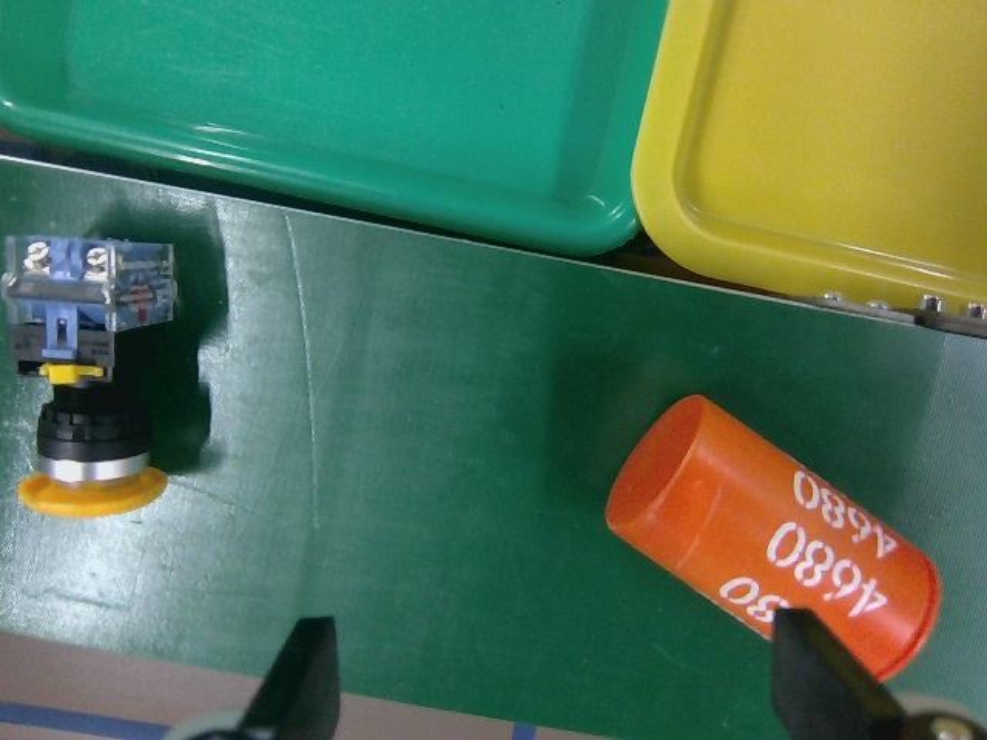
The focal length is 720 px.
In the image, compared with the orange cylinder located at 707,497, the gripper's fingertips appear lower.
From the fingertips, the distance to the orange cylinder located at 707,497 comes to 5.5cm.
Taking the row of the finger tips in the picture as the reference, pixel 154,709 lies below it.
